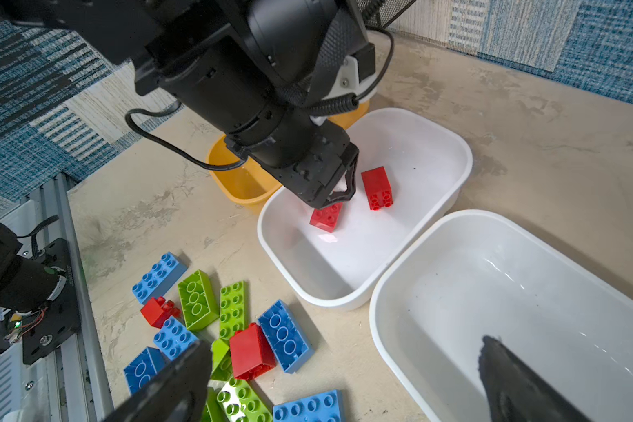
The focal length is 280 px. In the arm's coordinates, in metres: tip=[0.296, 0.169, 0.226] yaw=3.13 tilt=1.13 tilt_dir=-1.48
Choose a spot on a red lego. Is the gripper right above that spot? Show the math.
Red lego: pixel (253, 357)
Going straight down, the gripper lands at: (389, 401)
Offset right in the picture ≈ -0.130 m
Offset up in the picture ≈ 0.035 m
Picture right, in the arm's axes = (cos(yaw), sin(yaw)) = (cos(3.13), sin(3.13)) = (-1.000, 0.012)
Picture up, in the arm's axes = (-sin(yaw), cos(yaw)) = (-0.012, -1.000)
Move = offset right × picture right + offset up × picture up = -0.130 × (-1.000, 0.012) + 0.035 × (-0.012, -1.000) = (0.130, -0.037) m
Goal = tip + move = (0.296, 0.169) + (0.130, -0.037) = (0.426, 0.132) m
Distance to move = √(0.130² + (-0.037)²) = 0.135 m
Lined up (within 0.02 m)? 0.135 ≥ 0.02, so no
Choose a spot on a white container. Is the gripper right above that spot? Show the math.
White container: pixel (332, 267)
Going straight down, the gripper lands at: (389, 401)
Offset right in the picture ≈ -0.057 m
Offset up in the picture ≈ 0.129 m
Picture right, in the arm's axes = (cos(yaw), sin(yaw)) = (cos(3.13), sin(3.13)) = (-1.000, 0.012)
Picture up, in the arm's axes = (-sin(yaw), cos(yaw)) = (-0.012, -1.000)
Move = offset right × picture right + offset up × picture up = -0.057 × (-1.000, 0.012) + 0.129 × (-0.012, -1.000) = (0.055, -0.130) m
Goal = tip + move = (0.296, 0.169) + (0.055, -0.130) = (0.351, 0.039) m
Distance to move = √(0.055² + (-0.130)²) = 0.141 m
Lined up (within 0.02 m)? 0.141 ≥ 0.02, so no
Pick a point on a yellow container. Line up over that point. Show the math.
Yellow container: pixel (247, 184)
Going straight down, the gripper lands at: (389, 401)
Offset right in the picture ≈ -0.200 m
Offset up in the picture ≈ 0.280 m
Picture right, in the arm's axes = (cos(yaw), sin(yaw)) = (cos(3.13), sin(3.13)) = (-1.000, 0.012)
Picture up, in the arm's axes = (-sin(yaw), cos(yaw)) = (-0.012, -1.000)
Move = offset right × picture right + offset up × picture up = -0.200 × (-1.000, 0.012) + 0.280 × (-0.012, -1.000) = (0.197, -0.282) m
Goal = tip + move = (0.296, 0.169) + (0.197, -0.282) = (0.493, -0.113) m
Distance to move = √(0.197² + (-0.282)²) = 0.344 m
Lined up before moving (within 0.02 m)? 0.344 ≥ 0.02, so no
